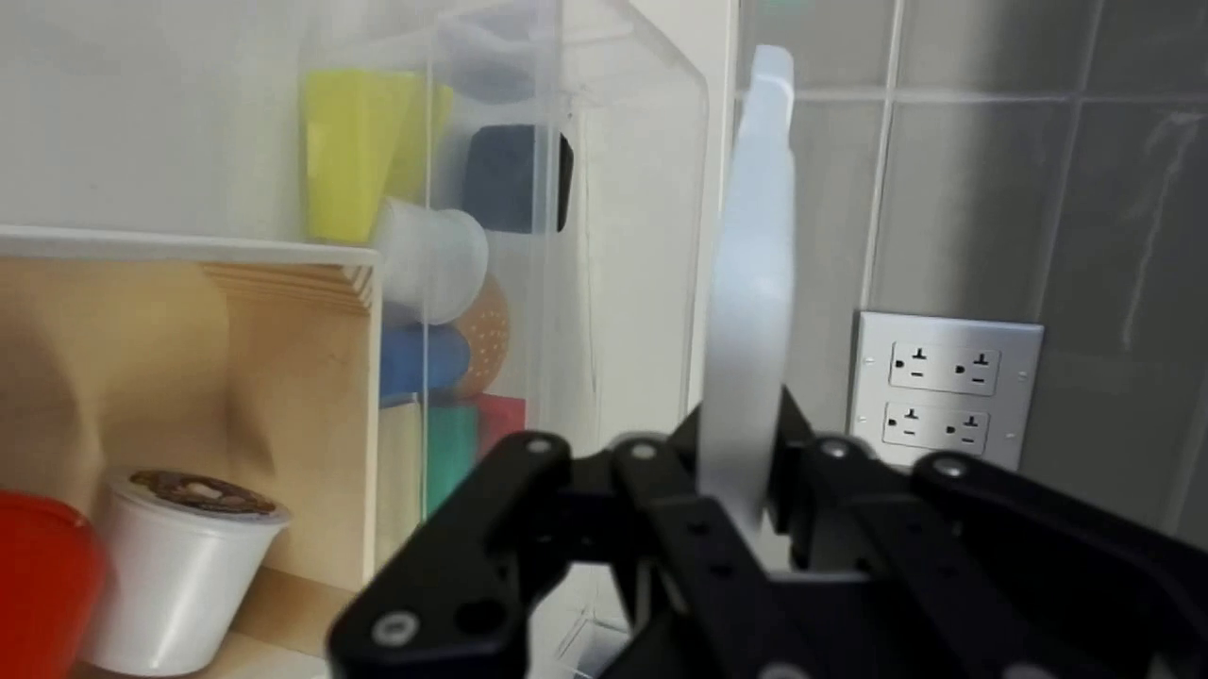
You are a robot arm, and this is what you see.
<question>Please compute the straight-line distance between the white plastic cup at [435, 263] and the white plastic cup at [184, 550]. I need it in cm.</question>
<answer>13 centimeters</answer>
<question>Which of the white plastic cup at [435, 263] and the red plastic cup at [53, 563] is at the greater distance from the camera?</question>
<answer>the white plastic cup</answer>
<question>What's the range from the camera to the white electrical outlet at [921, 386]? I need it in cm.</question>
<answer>48 centimeters</answer>
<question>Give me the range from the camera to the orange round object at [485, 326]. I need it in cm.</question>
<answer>32 centimeters</answer>
